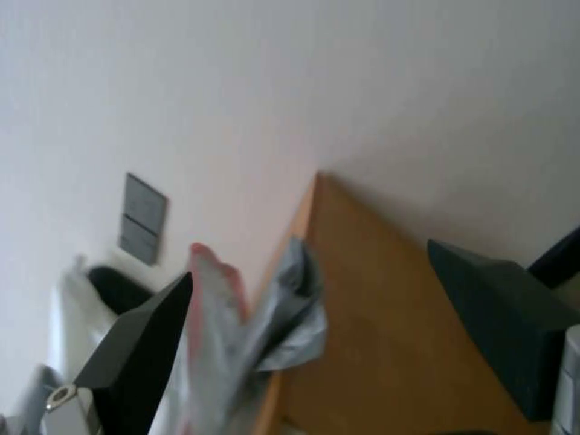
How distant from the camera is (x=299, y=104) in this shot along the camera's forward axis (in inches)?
17.91

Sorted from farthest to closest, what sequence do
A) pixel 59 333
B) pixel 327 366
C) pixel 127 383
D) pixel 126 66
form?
pixel 59 333 → pixel 126 66 → pixel 327 366 → pixel 127 383

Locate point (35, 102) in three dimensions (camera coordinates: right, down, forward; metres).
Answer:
(-0.498, -0.169, 0.562)

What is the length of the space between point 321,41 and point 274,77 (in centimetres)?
8.1

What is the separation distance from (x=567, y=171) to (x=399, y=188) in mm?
228

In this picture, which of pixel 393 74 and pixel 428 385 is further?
pixel 393 74

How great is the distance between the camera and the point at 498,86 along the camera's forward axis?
38.5 cm

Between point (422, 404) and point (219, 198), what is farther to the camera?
point (219, 198)

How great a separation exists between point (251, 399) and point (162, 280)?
20.51 inches

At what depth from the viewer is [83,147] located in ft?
1.922

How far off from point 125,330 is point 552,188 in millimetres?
559

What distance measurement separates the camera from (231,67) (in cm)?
45.2

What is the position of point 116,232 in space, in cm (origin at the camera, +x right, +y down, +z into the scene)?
(-40.6, 2.5, 67.8)

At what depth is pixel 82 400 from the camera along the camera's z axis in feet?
0.240

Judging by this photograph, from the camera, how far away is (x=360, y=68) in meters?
0.412

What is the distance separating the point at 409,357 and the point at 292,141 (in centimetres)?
29.5

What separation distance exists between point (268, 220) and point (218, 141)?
14.5 centimetres

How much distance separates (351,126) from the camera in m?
0.453

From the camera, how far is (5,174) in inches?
26.32

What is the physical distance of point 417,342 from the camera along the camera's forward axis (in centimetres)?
37.7

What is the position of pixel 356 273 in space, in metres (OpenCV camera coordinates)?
(0.087, 0.056, 0.393)

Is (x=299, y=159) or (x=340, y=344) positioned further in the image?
(x=299, y=159)

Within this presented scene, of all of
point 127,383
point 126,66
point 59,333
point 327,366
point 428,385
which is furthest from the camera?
point 59,333
